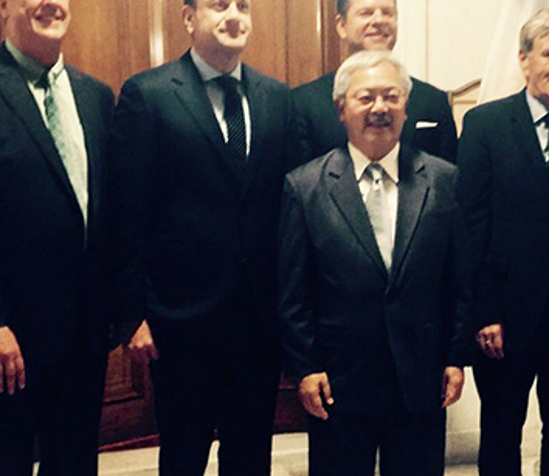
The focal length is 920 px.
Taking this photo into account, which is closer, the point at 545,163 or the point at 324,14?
the point at 545,163

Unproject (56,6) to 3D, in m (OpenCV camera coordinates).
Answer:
(-0.50, -0.53, 2.12)

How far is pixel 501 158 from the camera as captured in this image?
2.56 m

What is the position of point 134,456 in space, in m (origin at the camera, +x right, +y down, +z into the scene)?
(-0.60, 0.93, 3.90)

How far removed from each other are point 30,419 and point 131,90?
830 mm

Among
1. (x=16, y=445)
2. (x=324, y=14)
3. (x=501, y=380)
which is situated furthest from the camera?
(x=324, y=14)

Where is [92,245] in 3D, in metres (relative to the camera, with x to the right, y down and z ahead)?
(-0.43, 0.02, 2.19)

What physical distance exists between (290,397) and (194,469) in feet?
5.54

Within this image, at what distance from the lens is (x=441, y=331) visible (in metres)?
2.33

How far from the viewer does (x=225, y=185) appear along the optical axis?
7.41 ft

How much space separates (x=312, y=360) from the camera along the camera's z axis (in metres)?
2.23

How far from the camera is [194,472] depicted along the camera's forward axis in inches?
92.3

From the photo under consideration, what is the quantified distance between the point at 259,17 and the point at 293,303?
195cm

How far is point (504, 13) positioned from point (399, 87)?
1.51 m

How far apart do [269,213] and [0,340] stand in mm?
727

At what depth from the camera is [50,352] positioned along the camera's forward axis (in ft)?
7.05

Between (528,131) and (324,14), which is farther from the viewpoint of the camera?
(324,14)

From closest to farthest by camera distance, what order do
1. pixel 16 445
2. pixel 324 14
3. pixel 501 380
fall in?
pixel 16 445
pixel 501 380
pixel 324 14

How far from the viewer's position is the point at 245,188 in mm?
2282

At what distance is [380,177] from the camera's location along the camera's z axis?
2275mm

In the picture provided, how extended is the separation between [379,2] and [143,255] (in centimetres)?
96

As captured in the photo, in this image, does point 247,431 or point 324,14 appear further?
point 324,14

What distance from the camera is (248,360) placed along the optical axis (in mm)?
2340
